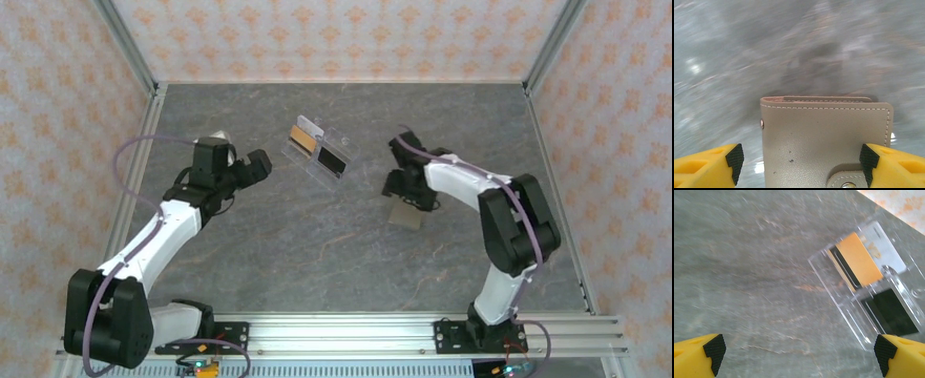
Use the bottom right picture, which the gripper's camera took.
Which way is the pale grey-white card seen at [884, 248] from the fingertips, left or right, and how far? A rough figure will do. right 13 centimeters
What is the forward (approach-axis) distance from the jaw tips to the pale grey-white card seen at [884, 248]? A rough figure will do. 17 centimeters
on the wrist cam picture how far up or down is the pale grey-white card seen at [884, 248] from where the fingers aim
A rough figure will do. up 2 centimeters
